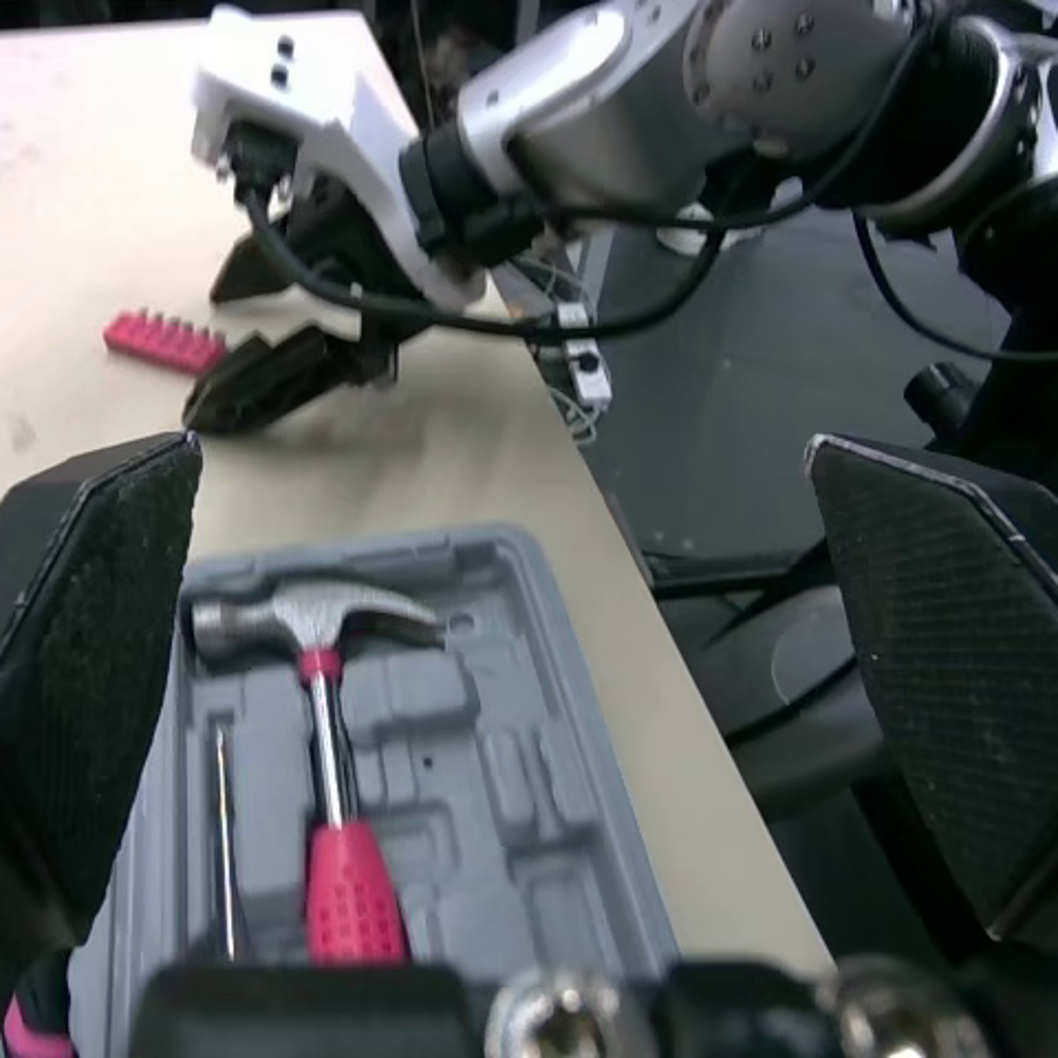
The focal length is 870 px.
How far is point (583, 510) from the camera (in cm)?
32.3
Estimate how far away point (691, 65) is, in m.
0.253
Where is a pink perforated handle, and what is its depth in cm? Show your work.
Position in the image: (353, 909)
Edges: (307, 891), (393, 891)
Span in pixels = 393 - 307 = 86 px
Physical span: about 2.0 cm
Depth = focal length * physical span / span in pixels = 870 * 2.0 / 86 = 20.2 cm
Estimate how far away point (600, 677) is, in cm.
26.9
